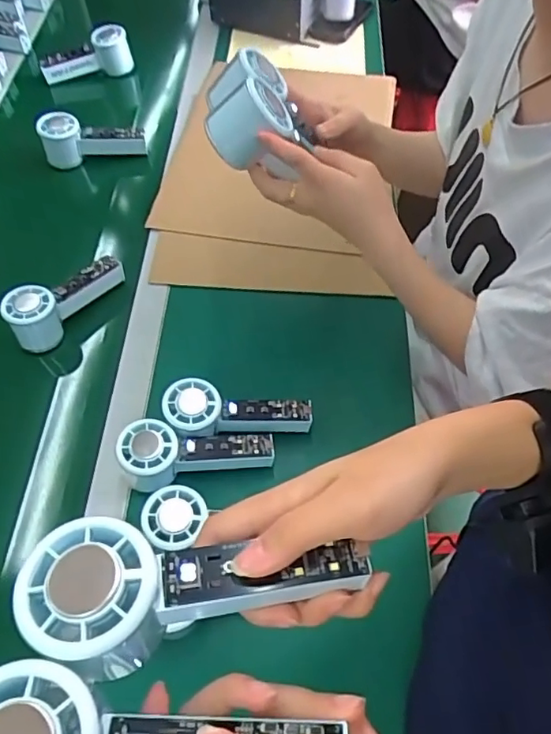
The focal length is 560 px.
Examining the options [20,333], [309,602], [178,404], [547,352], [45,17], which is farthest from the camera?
[45,17]

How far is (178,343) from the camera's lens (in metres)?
0.77

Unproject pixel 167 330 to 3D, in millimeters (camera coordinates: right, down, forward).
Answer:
(-145, -49, 756)

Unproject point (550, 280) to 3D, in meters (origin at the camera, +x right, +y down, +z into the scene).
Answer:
(0.227, -0.071, 0.465)

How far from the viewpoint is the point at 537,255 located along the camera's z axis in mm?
487

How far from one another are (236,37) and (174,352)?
2.222 feet

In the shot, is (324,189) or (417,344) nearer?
(324,189)

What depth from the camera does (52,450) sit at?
601mm

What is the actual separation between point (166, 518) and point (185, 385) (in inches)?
5.29

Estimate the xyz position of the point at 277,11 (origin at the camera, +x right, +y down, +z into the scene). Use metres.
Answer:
(0.003, -0.599, 0.947)

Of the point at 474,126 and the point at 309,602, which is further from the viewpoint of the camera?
the point at 474,126

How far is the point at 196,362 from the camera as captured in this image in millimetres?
788

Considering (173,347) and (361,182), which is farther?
(173,347)

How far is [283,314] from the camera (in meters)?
0.73

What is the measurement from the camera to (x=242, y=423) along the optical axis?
1.896ft

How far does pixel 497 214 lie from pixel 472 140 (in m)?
0.11

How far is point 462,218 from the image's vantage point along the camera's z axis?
2.011 ft

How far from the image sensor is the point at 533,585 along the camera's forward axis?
292mm

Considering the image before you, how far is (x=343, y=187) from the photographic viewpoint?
0.51 meters

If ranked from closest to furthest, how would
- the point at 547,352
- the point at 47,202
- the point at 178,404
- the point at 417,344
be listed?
the point at 547,352, the point at 178,404, the point at 417,344, the point at 47,202

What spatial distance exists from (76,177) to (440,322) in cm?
58.3

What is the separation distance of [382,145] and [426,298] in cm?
18.5

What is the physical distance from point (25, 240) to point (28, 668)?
827mm
